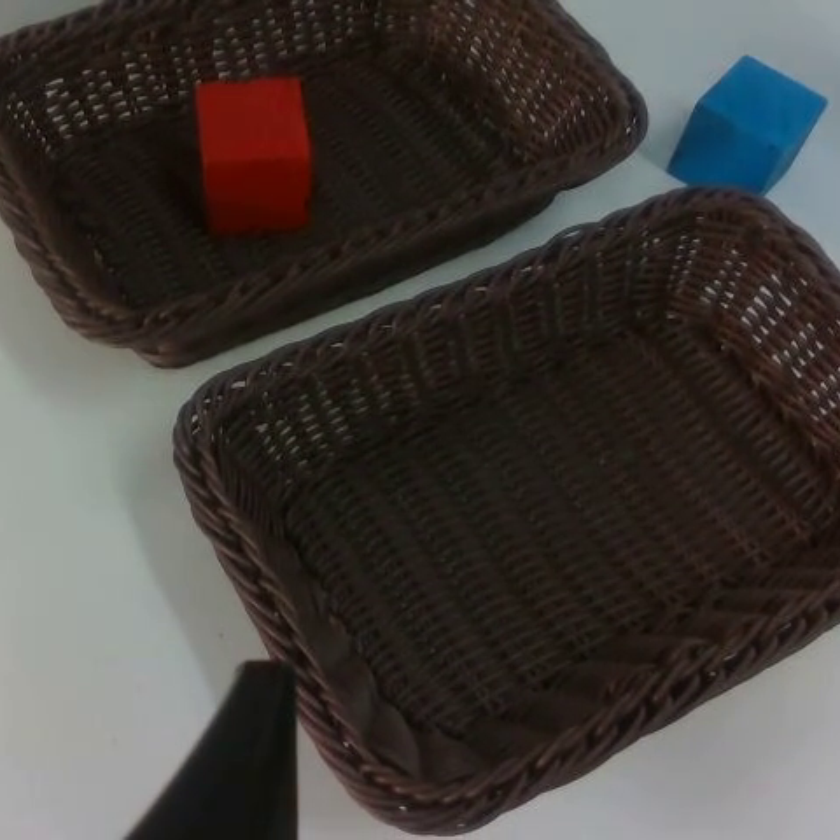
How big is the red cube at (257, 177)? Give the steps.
Real size: about 6.8 cm
Opposite edges: (250, 81), (261, 231)
Apparent size = sqrt((261 - 250)^2 + (231 - 81)^2) = 150 px
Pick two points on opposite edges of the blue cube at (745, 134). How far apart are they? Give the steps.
Real size: about 5.7 cm
Opposite edges: (697, 105), (792, 162)
Apparent size = sqrt((792 - 697)^2 + (162 - 105)^2) = 111 px
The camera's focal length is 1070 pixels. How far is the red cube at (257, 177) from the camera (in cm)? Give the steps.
Depth = focal length * real size / apparent size = 1070 * 6.8 / 150 = 48.5 cm
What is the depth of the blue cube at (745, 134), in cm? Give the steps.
Depth = focal length * real size / apparent size = 1070 * 5.7 / 111 = 54.9 cm
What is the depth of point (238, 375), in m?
0.431
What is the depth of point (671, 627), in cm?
42.5
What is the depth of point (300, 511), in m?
0.455
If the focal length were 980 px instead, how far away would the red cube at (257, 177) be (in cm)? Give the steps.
Depth = focal length * real size / apparent size = 980 * 6.8 / 150 = 44.4 cm
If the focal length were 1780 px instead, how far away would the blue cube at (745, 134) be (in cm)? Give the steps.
Depth = focal length * real size / apparent size = 1780 * 5.7 / 111 = 91.4 cm
